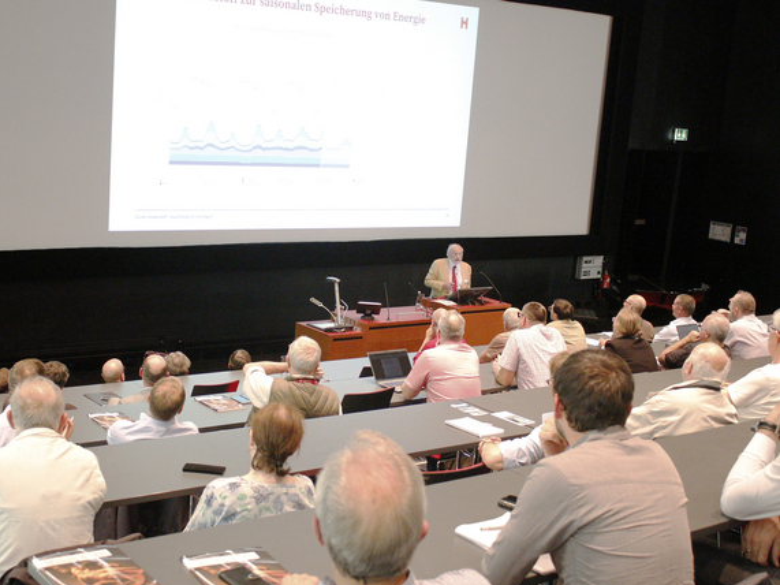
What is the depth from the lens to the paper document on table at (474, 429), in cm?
379.1
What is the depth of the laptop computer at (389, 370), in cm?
553.5
